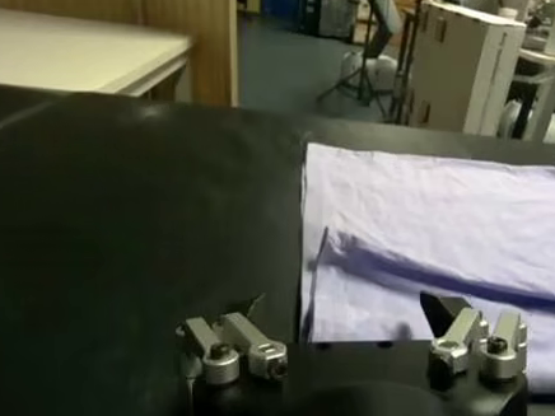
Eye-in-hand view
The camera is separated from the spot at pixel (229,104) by 1081 millimeters.
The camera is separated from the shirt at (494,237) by 338 millimeters.
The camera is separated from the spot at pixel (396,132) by 539 millimeters.
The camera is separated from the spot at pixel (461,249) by 320 millimeters.
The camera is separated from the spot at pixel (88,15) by 1316 millimeters.
